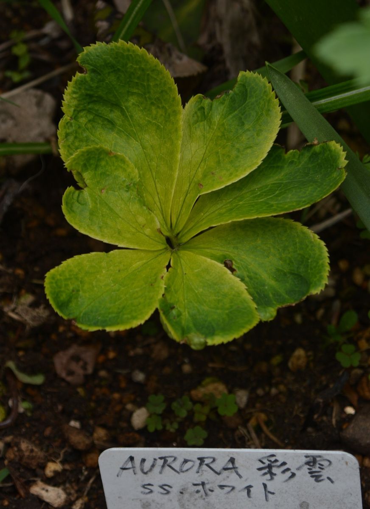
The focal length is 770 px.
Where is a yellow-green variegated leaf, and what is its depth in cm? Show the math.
Location: (127, 117)
Endpoints: (91, 46), (168, 227)
Size in the image = √((168 - 91)² + (227 - 46)²) = 197 px
Real size ≈ 6.4 cm
Depth = focal length × real size / size in the image = 770 × 6.4 / 197 = 25.0 cm
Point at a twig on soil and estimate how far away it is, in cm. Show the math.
Location: (331, 221)
Endpoints: (312, 230), (351, 210)
Size in the image = √((351 - 312)² + (230 - 210)²) = 44 px
Real size ≈ 1.7 cm
Depth = focal length × real size / size in the image = 770 × 1.7 / 44 = 29.8 cm
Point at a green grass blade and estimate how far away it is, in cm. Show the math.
Location: (262, 71)
Endpoints: (204, 94), (305, 55)
Size in the image = √((305 - 204)² + (94 - 55)²) = 108 px
Real size ≈ 4.0 cm
Depth = focal length × real size / size in the image = 770 × 4.0 / 108 = 28.5 cm
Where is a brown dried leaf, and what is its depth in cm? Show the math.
Location: (76, 363)
Endpoints: (58, 374), (99, 348)
Size in the image = √((99 - 58)² + (374 - 348)²) = 49 px
Real size ≈ 1.9 cm
Depth = focal length × real size / size in the image = 770 × 1.9 / 49 = 29.9 cm
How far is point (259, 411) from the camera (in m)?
0.29
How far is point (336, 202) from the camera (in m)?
0.31
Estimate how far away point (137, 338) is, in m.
0.30
